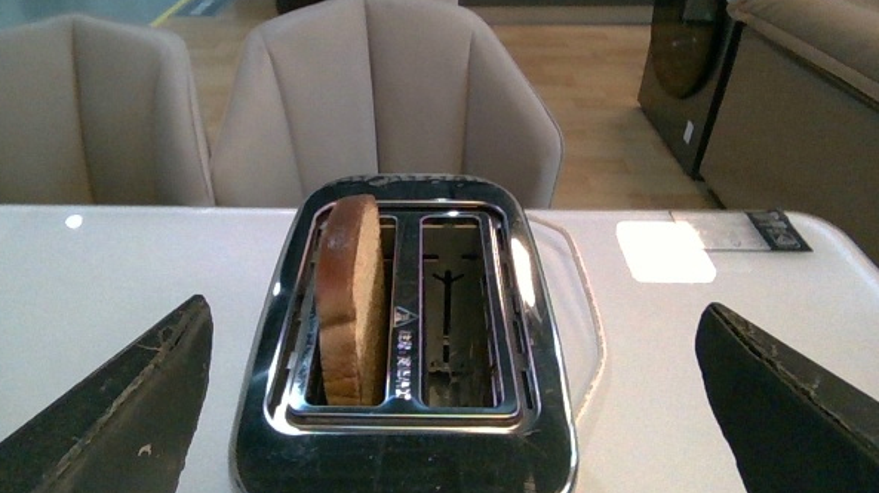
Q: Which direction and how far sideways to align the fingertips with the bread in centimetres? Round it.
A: Should be 3cm left.
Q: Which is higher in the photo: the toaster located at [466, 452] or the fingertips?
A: The fingertips are higher in the photo.
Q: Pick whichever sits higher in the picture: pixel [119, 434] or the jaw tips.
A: The jaw tips are higher in the picture.
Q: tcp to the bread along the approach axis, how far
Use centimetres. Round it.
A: Looks like 14cm.
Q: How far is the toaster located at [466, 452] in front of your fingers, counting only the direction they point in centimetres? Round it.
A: 8cm.
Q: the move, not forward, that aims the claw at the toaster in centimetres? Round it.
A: Adjust 2cm right and 14cm down.
